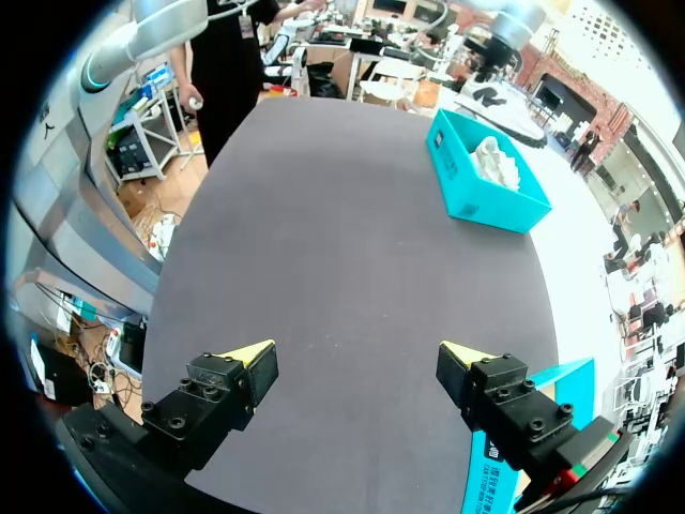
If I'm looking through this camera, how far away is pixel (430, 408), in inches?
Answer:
12.6 in
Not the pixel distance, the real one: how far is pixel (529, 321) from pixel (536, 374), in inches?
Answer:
5.4 in
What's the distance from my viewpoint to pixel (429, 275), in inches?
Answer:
17.3 in
